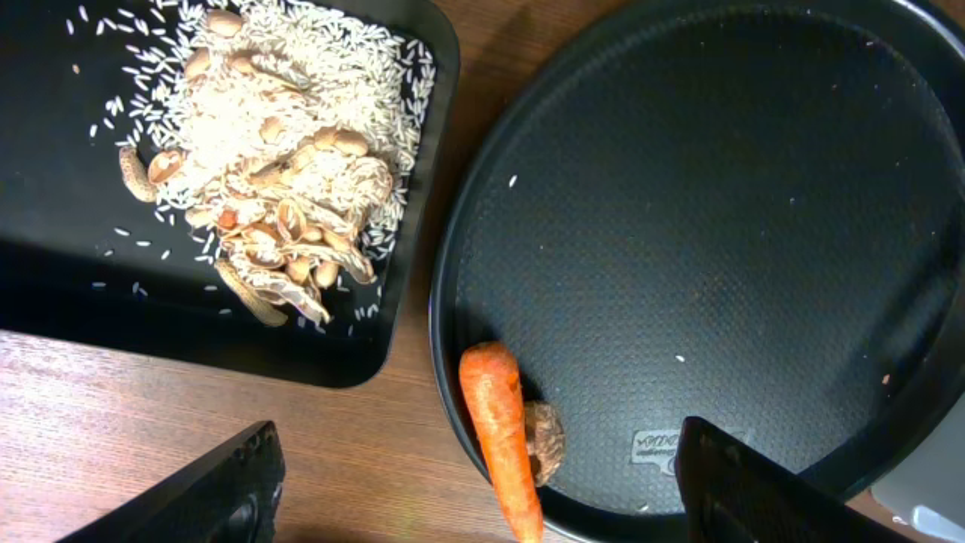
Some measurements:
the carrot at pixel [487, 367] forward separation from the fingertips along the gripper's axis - 5.6 inches.
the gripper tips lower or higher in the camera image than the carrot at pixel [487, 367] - Lower.
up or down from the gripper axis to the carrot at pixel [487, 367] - Down.
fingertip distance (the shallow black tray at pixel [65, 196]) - 10.4 inches.
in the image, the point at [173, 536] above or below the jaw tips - Below.
